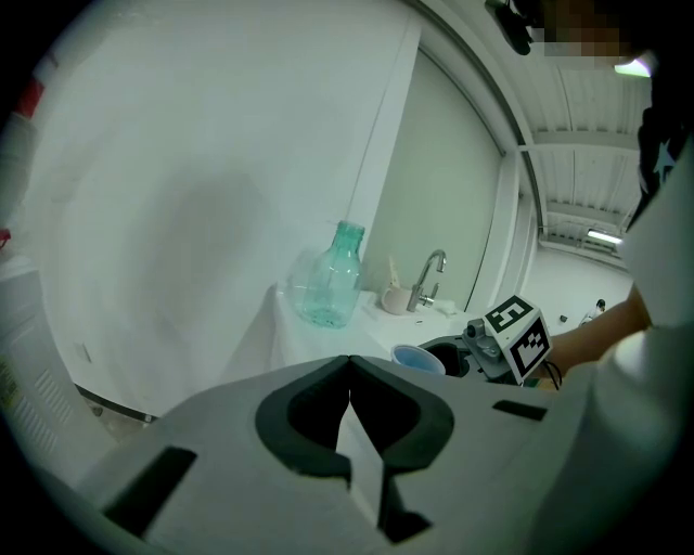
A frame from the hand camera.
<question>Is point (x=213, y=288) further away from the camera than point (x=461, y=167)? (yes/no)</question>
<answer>No</answer>
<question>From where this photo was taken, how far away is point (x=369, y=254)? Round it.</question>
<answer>~66 cm</answer>
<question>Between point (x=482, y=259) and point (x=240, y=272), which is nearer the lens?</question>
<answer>Point (x=240, y=272)</answer>
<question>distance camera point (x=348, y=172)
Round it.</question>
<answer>~44 cm</answer>
